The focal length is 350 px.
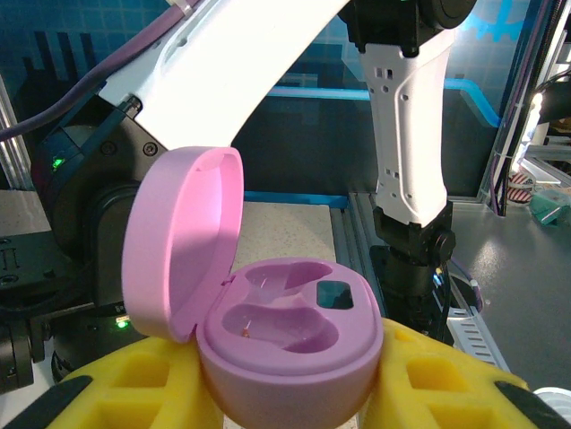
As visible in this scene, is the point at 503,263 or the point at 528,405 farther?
the point at 503,263

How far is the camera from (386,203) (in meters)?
0.391

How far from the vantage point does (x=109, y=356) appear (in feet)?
0.246

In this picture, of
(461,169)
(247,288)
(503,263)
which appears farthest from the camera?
(461,169)

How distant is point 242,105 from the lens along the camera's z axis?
0.187 m

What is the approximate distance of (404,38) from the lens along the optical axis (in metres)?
0.251

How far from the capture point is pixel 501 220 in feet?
2.219

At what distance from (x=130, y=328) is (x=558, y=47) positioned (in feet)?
2.478

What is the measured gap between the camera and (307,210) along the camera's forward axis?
690 millimetres

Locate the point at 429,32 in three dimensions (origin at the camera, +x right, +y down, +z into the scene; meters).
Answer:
(0.104, -0.131, 0.249)

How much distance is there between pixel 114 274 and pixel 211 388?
0.357ft

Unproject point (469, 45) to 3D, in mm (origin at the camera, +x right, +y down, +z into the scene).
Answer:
(329, -302, 617)

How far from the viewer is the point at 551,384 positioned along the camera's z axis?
14.59 inches

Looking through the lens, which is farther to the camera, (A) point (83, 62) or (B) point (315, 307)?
(A) point (83, 62)

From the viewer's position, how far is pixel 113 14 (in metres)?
0.619

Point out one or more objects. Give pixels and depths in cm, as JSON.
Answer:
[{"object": "lid", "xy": [183, 242], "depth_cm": 7.4}, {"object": "lilac charging case", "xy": [290, 350], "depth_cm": 6.4}]

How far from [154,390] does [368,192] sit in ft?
2.409

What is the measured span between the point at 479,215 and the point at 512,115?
0.198 m
